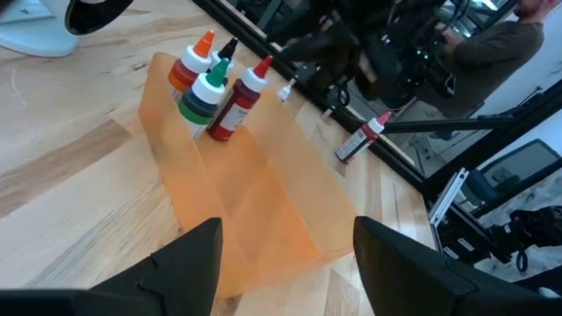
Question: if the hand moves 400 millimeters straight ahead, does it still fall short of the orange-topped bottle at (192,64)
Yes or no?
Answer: no

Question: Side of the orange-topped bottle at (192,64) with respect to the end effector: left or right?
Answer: left

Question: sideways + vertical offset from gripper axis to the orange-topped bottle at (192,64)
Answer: left by 80 millimeters, then up by 55 millimeters

